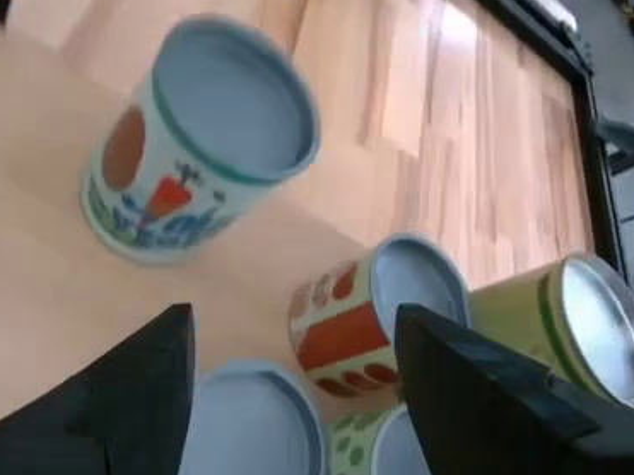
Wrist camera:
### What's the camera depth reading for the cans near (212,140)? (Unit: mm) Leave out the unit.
178

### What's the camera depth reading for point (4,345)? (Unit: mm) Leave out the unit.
183

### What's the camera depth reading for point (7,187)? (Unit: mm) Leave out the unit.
204

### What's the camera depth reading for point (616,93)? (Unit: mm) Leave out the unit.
3441

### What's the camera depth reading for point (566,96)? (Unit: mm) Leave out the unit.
731

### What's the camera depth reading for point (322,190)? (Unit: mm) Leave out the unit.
386

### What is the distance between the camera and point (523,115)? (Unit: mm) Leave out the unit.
635

